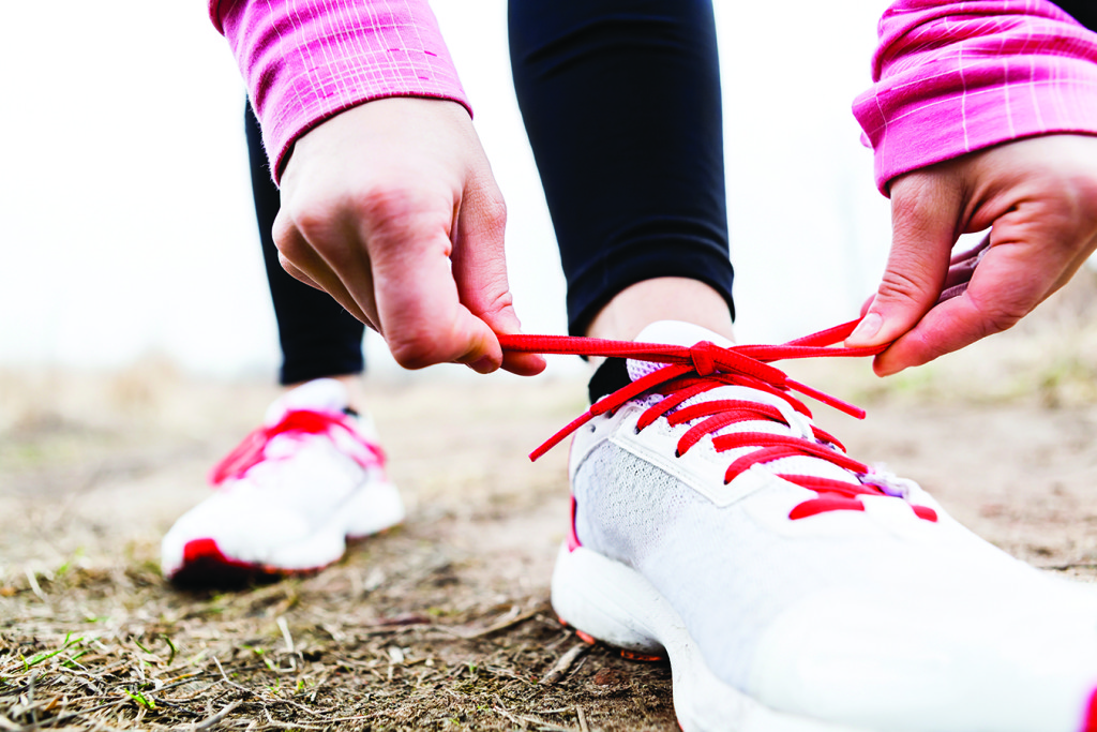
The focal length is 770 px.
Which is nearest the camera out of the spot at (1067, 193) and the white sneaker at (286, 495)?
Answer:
spot at (1067, 193)
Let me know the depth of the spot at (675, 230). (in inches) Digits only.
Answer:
16.1
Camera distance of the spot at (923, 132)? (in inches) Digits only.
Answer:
13.8
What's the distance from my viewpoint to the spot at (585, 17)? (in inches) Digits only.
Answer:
16.6
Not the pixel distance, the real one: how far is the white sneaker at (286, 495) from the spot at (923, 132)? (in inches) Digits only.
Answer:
18.3
